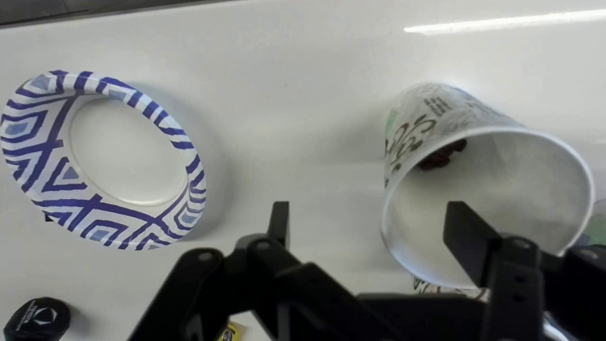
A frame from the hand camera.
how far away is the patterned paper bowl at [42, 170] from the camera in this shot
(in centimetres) 29.6 centimetres
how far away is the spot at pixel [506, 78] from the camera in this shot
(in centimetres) 23.7 centimetres
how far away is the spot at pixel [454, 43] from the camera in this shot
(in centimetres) 22.9 centimetres
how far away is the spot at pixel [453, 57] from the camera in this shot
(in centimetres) 23.4 centimetres
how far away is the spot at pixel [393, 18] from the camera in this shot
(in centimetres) 22.5 centimetres
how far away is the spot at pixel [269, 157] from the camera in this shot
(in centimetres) 29.0 centimetres
